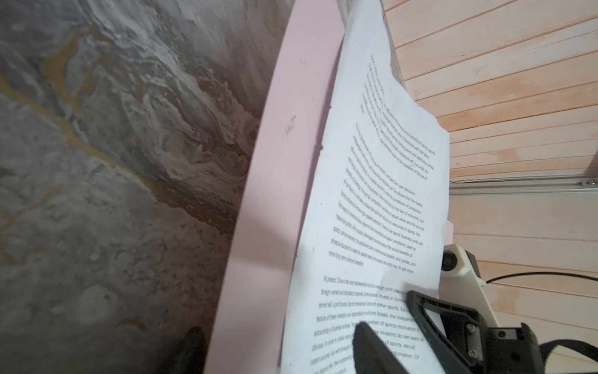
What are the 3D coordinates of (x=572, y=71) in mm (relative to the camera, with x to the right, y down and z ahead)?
(462, -182, 471)

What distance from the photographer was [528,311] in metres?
0.69

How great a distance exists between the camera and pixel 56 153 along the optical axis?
0.06m

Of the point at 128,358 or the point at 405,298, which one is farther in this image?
the point at 405,298

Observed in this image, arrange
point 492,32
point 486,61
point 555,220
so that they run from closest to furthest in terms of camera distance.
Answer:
point 492,32
point 486,61
point 555,220

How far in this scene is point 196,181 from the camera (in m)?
0.10

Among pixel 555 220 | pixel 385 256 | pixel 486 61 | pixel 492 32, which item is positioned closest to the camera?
pixel 385 256

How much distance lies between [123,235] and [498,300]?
924 millimetres

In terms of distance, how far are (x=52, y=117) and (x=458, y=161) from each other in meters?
0.86

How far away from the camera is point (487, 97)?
539 millimetres

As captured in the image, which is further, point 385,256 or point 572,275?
point 572,275

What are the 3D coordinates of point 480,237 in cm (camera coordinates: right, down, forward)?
(54.0, 14.4, 79.4)

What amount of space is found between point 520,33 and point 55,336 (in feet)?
1.98

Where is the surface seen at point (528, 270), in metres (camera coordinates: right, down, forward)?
(0.612, 0.210, 0.718)

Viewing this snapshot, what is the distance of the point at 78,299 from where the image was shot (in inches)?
2.54

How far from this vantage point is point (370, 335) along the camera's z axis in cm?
8.4

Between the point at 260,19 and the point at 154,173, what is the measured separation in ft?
0.33

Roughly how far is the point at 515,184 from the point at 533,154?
12.7 centimetres

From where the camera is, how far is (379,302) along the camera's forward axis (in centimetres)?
19.5

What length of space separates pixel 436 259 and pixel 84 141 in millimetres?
291

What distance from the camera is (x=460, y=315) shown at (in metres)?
0.23

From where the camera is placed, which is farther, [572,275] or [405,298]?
[572,275]

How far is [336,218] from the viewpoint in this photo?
5.82 inches
